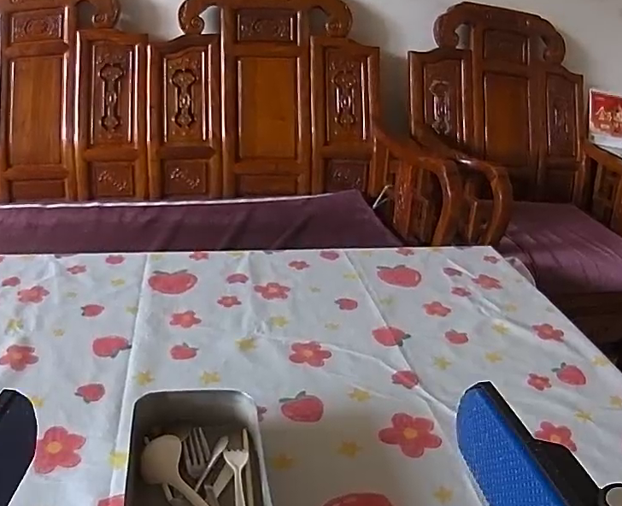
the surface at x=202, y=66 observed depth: 1.46 meters
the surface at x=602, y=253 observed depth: 1.29 meters
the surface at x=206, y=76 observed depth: 1.47 meters
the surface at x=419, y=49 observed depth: 1.61 meters
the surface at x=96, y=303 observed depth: 0.74 meters
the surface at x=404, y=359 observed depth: 0.69 meters
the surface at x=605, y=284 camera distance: 1.19 meters
